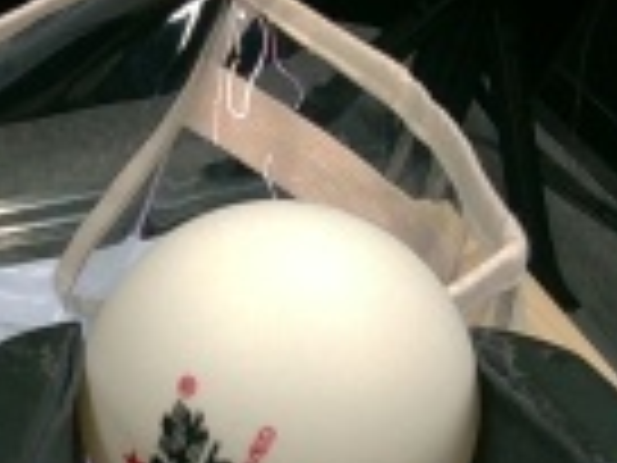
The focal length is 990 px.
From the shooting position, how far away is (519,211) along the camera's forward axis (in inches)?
60.80

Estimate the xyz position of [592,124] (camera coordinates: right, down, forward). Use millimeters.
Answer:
(456, -167, 1706)

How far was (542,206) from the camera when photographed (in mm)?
1568

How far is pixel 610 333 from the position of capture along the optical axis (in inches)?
58.51

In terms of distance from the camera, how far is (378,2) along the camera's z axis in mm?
1516

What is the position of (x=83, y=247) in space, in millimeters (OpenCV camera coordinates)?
(-89, 6, 384)

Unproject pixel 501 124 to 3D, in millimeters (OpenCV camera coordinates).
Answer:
(289, -158, 1584)

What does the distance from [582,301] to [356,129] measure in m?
1.248

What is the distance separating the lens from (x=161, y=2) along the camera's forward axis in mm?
342

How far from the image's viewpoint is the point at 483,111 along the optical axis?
164.3 cm

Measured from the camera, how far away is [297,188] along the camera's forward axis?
0.357m

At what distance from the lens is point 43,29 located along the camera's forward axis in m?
0.309

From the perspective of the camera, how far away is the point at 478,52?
62.39 inches
